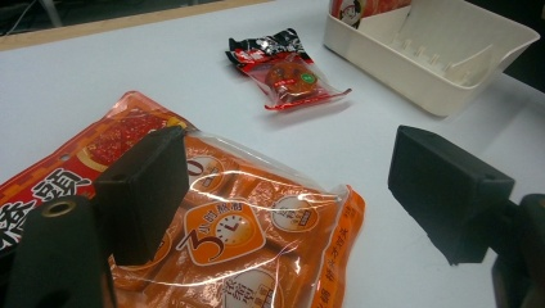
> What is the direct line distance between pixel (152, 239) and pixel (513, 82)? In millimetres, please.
568 millimetres.
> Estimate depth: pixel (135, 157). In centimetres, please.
8.0 centimetres.
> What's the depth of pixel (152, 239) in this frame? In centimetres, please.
7.6 centimetres.
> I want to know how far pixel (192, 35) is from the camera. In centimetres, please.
40.1 centimetres.
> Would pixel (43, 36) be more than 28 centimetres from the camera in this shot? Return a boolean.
True
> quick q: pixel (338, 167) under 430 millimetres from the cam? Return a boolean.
True
